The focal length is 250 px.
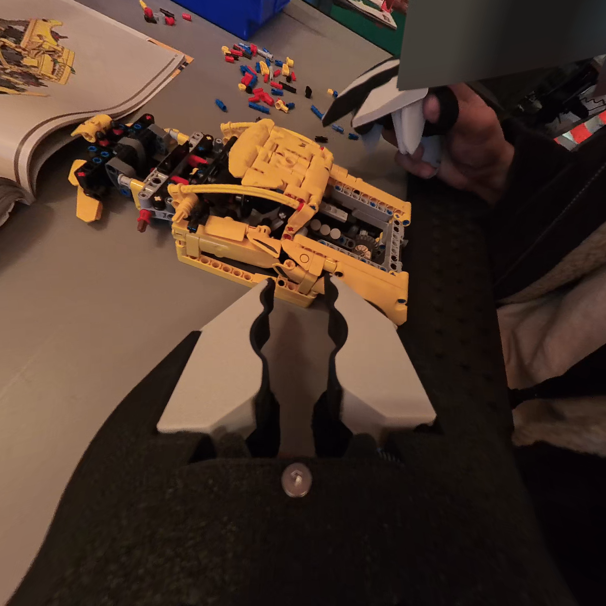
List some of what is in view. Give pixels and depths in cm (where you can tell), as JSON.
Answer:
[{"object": "half-built yellow lego car", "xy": [288, 210]}, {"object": "grey desk", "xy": [82, 295], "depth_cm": 15.4}, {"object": "open instruction booklet", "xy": [82, 75], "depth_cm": 22.9}, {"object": "grey table", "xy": [65, 328], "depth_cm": 14.4}]

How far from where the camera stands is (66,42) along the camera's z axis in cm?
24.3

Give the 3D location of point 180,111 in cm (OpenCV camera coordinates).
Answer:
(-12.2, -19.0, 25.3)

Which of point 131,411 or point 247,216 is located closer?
point 131,411

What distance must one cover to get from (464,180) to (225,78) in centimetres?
30.9

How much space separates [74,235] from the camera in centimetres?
16.8

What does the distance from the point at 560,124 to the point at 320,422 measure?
11.348ft

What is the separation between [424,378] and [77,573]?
8.2 centimetres

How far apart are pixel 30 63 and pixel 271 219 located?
25.5 centimetres

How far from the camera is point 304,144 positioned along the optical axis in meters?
0.18

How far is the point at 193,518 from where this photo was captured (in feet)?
0.15

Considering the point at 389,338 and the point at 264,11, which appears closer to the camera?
the point at 389,338

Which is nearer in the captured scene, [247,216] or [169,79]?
[247,216]

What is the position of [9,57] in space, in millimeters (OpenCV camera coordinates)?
(-241, -202, 209)

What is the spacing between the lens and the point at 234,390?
0.07m

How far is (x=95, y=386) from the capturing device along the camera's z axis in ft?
0.45

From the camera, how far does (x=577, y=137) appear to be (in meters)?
1.47

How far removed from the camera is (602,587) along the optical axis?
134 mm
